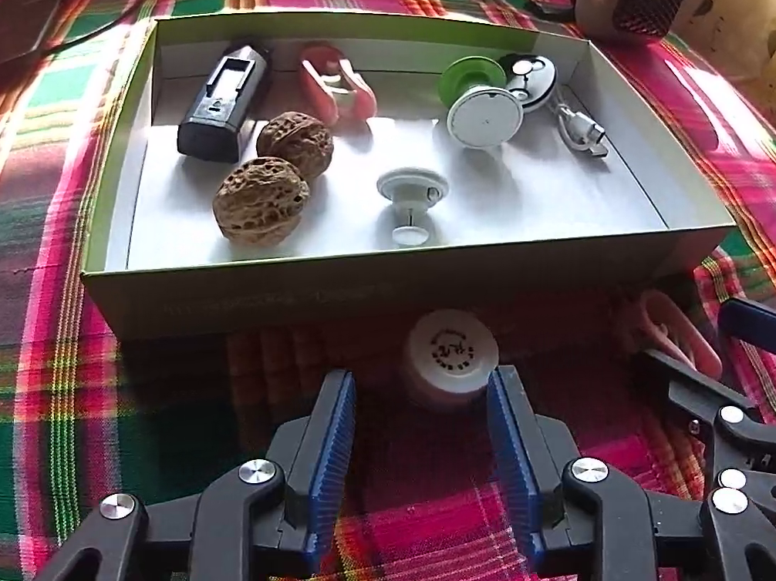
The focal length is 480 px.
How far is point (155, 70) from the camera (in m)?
0.18
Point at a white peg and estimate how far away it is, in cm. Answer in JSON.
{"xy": [412, 196], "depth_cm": 16.6}
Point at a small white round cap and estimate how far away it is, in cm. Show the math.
Location: (450, 355)
Edge pixels: (447, 409), (454, 310)
Apparent span = √((454 - 447)² + (409 - 310)²) = 99 px
True span ≈ 2.9 cm
Depth = focal length · true span / apparent span = 480 · 2.9 / 99 = 14.1 cm
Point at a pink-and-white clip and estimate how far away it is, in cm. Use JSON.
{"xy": [669, 324], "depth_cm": 16.2}
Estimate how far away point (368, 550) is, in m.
0.11
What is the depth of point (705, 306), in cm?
19.3
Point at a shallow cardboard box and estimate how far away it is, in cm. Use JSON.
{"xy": [296, 301], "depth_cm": 13.2}
